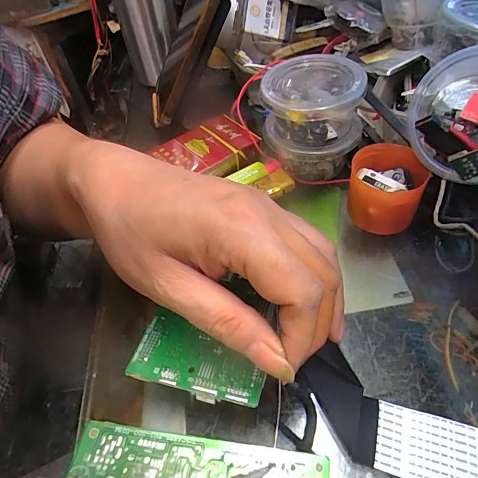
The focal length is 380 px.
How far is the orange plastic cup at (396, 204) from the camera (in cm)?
27.8
